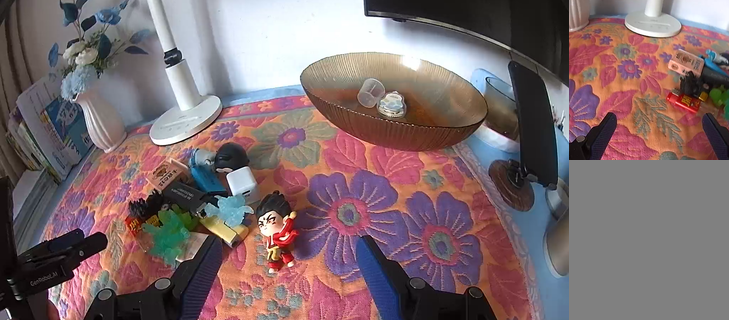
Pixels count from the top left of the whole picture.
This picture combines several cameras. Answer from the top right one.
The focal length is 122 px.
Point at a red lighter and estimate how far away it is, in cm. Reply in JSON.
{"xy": [683, 102], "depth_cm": 15.5}
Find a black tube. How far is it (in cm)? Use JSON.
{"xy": [721, 79], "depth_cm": 18.0}
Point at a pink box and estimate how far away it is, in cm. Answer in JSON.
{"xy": [685, 64], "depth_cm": 19.3}
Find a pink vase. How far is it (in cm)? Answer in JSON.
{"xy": [573, 1], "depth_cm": 18.7}
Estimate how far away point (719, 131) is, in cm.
7.7
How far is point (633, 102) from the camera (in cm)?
15.5
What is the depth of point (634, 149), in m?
0.115
